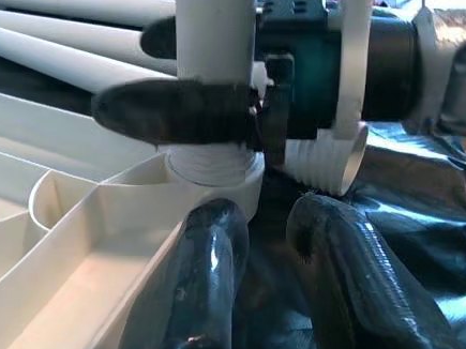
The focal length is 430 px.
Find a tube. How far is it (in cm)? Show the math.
Pixel: (86, 71)
Edge pixels: (62, 80), (71, 48)
Span in the image = √((71 - 62)² + (80 - 48)²) = 33 px
True span ≈ 2.7 cm
Distance = focal length × true span / span in the image = 430 × 2.7 / 33 = 35.2 cm
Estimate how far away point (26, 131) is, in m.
0.272
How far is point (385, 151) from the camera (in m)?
0.307
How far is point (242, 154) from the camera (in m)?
0.219
